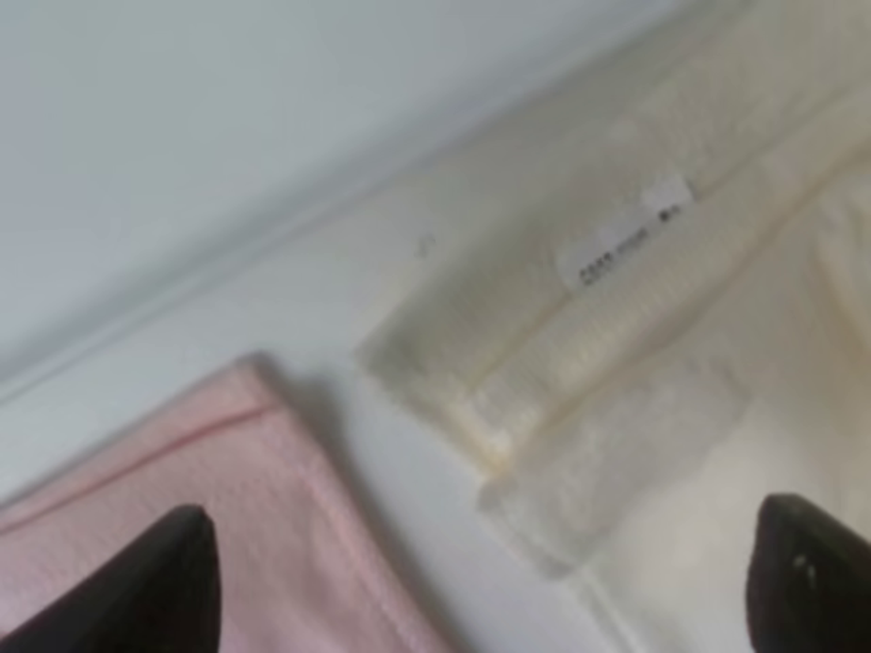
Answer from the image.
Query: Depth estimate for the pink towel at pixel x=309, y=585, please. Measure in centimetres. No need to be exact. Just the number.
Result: 18
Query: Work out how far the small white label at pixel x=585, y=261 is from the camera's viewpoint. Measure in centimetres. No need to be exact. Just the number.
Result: 16
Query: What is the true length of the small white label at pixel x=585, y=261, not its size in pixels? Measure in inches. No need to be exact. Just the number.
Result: 1
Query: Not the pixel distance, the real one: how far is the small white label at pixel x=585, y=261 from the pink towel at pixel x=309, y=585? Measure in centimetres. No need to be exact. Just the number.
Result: 9
